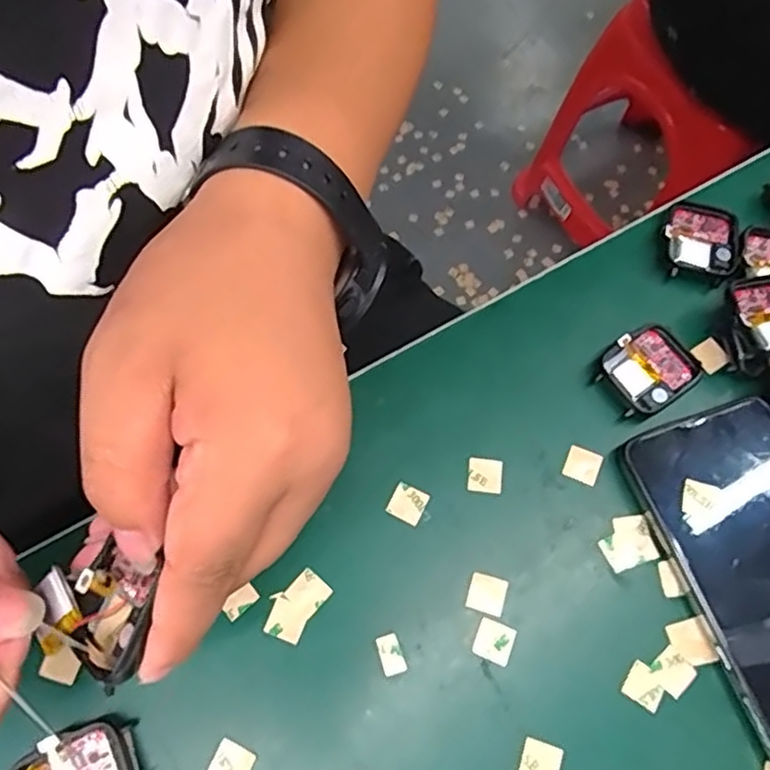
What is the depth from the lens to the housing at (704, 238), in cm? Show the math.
Edge pixels: (714, 207), (714, 284)
Physical span across the line of sight ~ 4.1 cm
Apparent span = 284 - 207 = 77 px
Focal length ~ 680 px
Distance = focal length * physical span / apparent span = 680 * 4.1 / 77 = 36.2 cm
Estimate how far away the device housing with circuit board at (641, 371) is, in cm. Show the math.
Edge pixels: (623, 416), (694, 358)
Physical span across the line of sight ~ 4.5 cm
Apparent span = sqrt((694 - 623)**2 + (416 - 358)**2) = 92 px
Distance = focal length * physical span / apparent span = 680 * 4.5 / 92 = 33.3 cm
